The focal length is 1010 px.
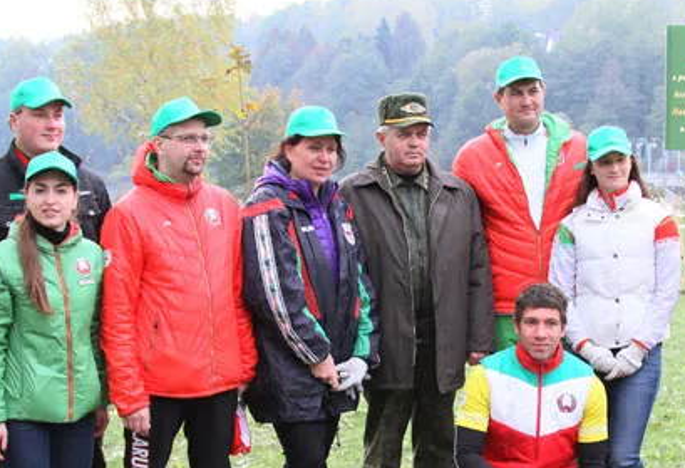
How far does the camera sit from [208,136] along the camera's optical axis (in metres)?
4.57

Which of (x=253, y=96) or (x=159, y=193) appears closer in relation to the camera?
(x=159, y=193)

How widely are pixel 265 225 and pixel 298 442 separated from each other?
1024 mm

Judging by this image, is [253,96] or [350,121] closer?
[253,96]

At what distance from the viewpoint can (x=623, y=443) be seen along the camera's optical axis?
4987mm

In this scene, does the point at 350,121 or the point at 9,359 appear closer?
the point at 9,359

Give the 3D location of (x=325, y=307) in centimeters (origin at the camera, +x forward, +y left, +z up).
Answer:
(473, 8, -35)

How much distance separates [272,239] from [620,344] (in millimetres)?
1800

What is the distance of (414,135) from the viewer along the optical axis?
5081 mm

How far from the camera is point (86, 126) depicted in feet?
100

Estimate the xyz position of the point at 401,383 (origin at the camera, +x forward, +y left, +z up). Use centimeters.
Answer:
(508, -30, -75)

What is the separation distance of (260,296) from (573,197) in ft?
5.69

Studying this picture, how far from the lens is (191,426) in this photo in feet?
15.2

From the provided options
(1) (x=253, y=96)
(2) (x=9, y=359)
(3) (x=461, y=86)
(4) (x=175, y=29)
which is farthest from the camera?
(3) (x=461, y=86)

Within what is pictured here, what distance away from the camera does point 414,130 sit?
16.7 feet

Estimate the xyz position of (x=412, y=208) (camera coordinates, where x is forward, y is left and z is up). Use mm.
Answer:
(5170, -360, 128)

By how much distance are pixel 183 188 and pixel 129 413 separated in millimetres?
1001

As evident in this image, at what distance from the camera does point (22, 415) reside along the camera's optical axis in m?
4.13

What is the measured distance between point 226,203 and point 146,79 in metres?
24.1

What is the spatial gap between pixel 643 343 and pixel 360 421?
4.51 metres

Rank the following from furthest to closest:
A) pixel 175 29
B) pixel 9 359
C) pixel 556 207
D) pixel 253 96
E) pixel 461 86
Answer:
pixel 461 86 → pixel 175 29 → pixel 253 96 → pixel 556 207 → pixel 9 359

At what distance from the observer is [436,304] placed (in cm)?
508

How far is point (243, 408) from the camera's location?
4820 mm
